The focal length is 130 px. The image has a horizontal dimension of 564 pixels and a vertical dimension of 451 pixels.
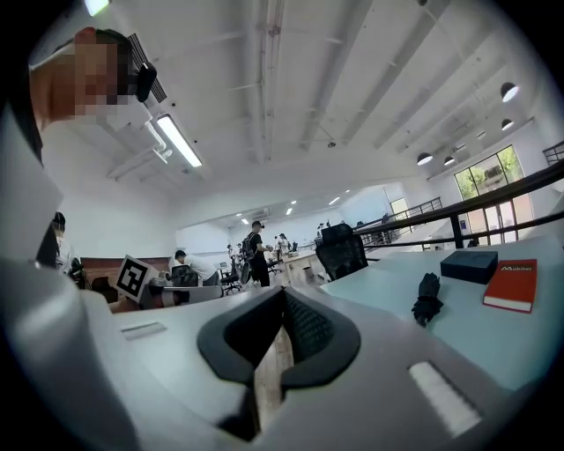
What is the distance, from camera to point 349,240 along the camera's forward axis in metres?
1.275

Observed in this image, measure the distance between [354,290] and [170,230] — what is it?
396.3cm

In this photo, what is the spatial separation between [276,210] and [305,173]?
1.824m

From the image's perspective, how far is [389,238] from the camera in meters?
3.717

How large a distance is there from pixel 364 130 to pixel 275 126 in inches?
109.72

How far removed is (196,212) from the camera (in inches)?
121.75

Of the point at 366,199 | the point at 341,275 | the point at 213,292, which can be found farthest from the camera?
the point at 366,199

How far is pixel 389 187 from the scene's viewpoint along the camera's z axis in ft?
14.917

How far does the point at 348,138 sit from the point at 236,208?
3.852 meters

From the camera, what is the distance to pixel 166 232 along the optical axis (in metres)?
2.658

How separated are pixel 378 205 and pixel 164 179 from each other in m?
7.103

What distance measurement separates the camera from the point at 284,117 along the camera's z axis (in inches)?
93.67

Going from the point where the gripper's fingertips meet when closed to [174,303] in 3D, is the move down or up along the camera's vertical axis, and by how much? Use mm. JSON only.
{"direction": "down", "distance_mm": 86}

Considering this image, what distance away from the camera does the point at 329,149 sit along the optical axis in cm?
372.3

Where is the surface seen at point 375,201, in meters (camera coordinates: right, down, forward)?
(3.725, -0.830, 4.781)

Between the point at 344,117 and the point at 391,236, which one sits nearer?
the point at 344,117

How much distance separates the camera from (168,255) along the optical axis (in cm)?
251.3

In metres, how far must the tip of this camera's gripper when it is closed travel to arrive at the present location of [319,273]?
3.483

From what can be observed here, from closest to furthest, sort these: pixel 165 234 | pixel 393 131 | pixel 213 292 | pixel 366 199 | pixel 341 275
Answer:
1. pixel 213 292
2. pixel 341 275
3. pixel 165 234
4. pixel 393 131
5. pixel 366 199

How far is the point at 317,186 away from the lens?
11.654ft

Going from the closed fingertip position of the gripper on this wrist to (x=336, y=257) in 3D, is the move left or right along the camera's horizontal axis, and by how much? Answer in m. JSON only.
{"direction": "right", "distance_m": 0.502}

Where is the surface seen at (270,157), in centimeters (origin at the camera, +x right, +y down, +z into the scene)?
(-37.2, -175.7, 340.4)

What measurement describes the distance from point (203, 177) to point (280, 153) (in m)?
2.198

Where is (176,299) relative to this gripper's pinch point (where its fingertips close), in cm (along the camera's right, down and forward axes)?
(-17.6, 8.0, 6.2)

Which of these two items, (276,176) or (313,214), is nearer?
(276,176)

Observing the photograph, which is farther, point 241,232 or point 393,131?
point 241,232

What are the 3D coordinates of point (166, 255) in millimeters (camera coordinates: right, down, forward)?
(-2751, 798, 2430)
